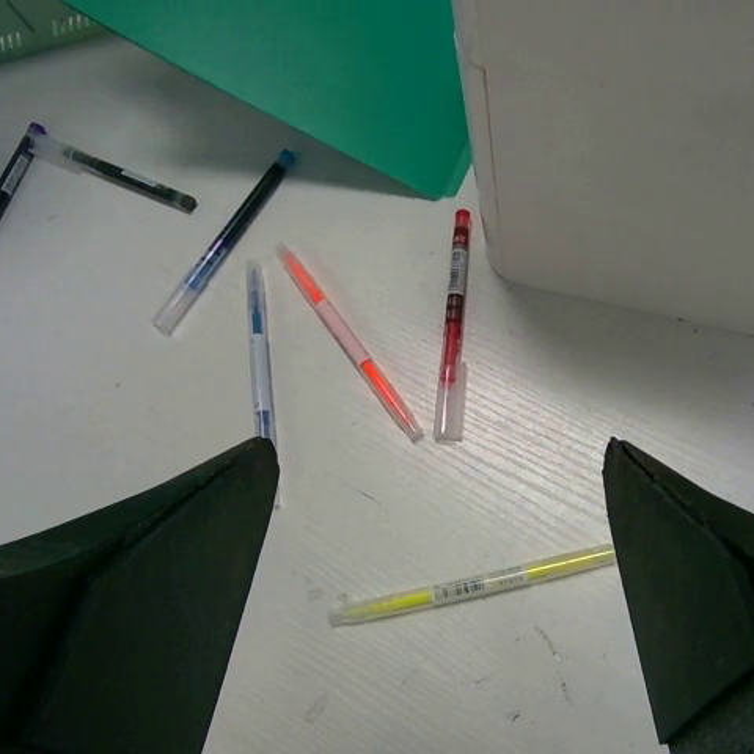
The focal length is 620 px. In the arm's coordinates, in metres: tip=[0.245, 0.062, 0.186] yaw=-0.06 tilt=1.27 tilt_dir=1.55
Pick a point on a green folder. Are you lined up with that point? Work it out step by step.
Green folder: pixel (358, 74)
Going straight down, the gripper lands at: (487, 548)
Error right in the image ≈ -0.075 m
Error up in the image ≈ 0.276 m
Image right, in the arm's axes = (cos(yaw), sin(yaw)) = (cos(-0.06), sin(-0.06)) = (0.998, -0.060)
Image up, in the arm's axes = (-sin(yaw), cos(yaw)) = (0.060, 0.998)
Move = error right × image right + error up × image up = -0.075 × (0.998, -0.060) + 0.276 × (0.060, 0.998) = (-0.058, 0.280) m
Goal = tip + move = (0.245, 0.062) + (-0.058, 0.280) = (0.187, 0.342) m
Length of the move = √((-0.058)² + 0.280²) = 0.286 m
Lined up (within 0.02 m)? 0.286 ≥ 0.02, so no
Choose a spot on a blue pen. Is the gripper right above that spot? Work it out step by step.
Blue pen: pixel (184, 297)
Going straight down, the gripper lands at: (487, 548)
Error right in the image ≈ -0.187 m
Error up in the image ≈ 0.151 m
Image right, in the arm's axes = (cos(yaw), sin(yaw)) = (cos(-0.06), sin(-0.06)) = (0.998, -0.060)
Image up, in the arm's axes = (-sin(yaw), cos(yaw)) = (0.060, 0.998)
Move = error right × image right + error up × image up = -0.187 × (0.998, -0.060) + 0.151 × (0.060, 0.998) = (-0.178, 0.162) m
Goal = tip + move = (0.245, 0.062) + (-0.178, 0.162) = (0.067, 0.224) m
Length of the move = √((-0.178)² + 0.162²) = 0.241 m
Lined up (within 0.02 m)? 0.241 ≥ 0.02, so no
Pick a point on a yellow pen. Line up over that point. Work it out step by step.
Yellow pen: pixel (536, 572)
Going straight down, the gripper lands at: (487, 548)
Error right in the image ≈ 0.025 m
Error up in the image ≈ -0.013 m
Image right, in the arm's axes = (cos(yaw), sin(yaw)) = (cos(-0.06), sin(-0.06)) = (0.998, -0.060)
Image up, in the arm's axes = (-sin(yaw), cos(yaw)) = (0.060, 0.998)
Move = error right × image right + error up × image up = 0.025 × (0.998, -0.060) + (-0.013) × (0.060, 0.998) = (0.024, -0.014) m
Goal = tip + move = (0.245, 0.062) + (0.024, -0.014) = (0.269, 0.048) m
Length of the move = √(0.024² + (-0.014)²) = 0.028 m
Already lined up (within 0.02 m)? 0.028 ≥ 0.02, so no
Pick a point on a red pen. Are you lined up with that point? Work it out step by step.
Red pen: pixel (450, 417)
Going straight down, the gripper lands at: (487, 548)
Error right in the image ≈ -0.019 m
Error up in the image ≈ 0.069 m
Image right, in the arm's axes = (cos(yaw), sin(yaw)) = (cos(-0.06), sin(-0.06)) = (0.998, -0.060)
Image up, in the arm's axes = (-sin(yaw), cos(yaw)) = (0.060, 0.998)
Move = error right × image right + error up × image up = -0.019 × (0.998, -0.060) + 0.069 × (0.060, 0.998) = (-0.015, 0.070) m
Goal = tip + move = (0.245, 0.062) + (-0.015, 0.070) = (0.230, 0.132) m
Length of the move = √((-0.015)² + 0.070²) = 0.072 m
Lined up (within 0.02 m)? 0.072 ≥ 0.02, so no
